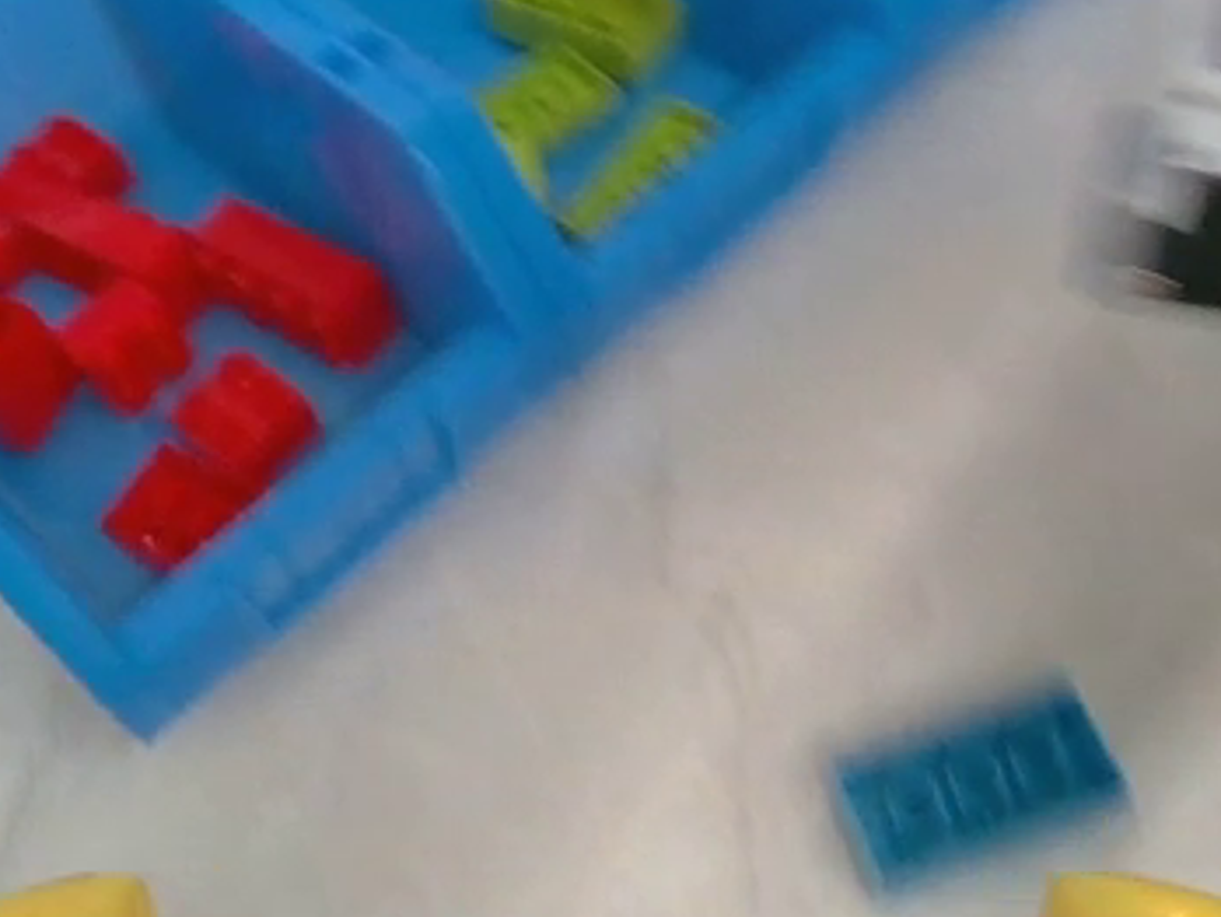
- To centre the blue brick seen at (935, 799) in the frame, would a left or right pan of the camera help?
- right
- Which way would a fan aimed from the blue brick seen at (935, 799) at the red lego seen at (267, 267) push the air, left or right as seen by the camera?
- left
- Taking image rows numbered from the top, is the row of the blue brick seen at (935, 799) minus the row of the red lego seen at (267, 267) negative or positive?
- positive
